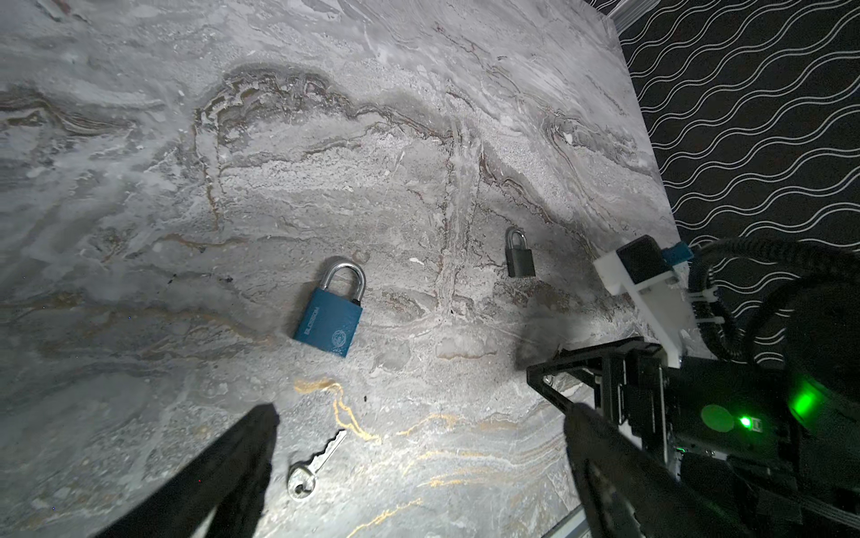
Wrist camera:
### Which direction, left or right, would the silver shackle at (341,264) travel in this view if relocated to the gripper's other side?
right

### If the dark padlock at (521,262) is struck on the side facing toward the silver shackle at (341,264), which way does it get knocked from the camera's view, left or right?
right

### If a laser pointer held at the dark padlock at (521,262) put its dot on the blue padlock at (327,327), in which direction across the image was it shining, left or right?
left

